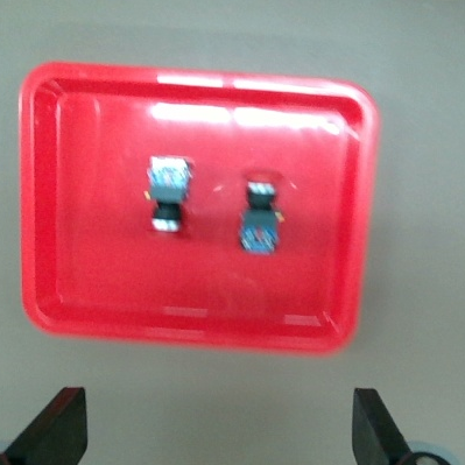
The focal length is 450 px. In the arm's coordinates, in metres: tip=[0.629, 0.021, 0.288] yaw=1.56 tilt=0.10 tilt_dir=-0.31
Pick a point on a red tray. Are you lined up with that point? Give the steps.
Red tray: pixel (104, 275)
Spot straight below the gripper: (247, 241)
Error right in the image: about -0.150 m
Error up in the image: about -0.040 m
Image right, in the arm's axes = (cos(yaw), sin(yaw)) = (cos(1.56), sin(1.56)) = (0.011, 1.000)
Image up, in the arm's axes = (-sin(yaw), cos(yaw)) = (-1.000, 0.011)
Move = error right * image right + error up * image up = -0.150 * (0.011, 1.000) + (-0.040) * (-1.000, 0.011) = (0.038, -0.150) m
New position = tip + move = (0.629, 0.021) + (0.038, -0.150) = (0.667, -0.129) m
Length of the move = sqrt(0.038^2 + (-0.150)^2) = 0.155 m
Lined up (within 0.02 m)? 0.155 >= 0.02, so no
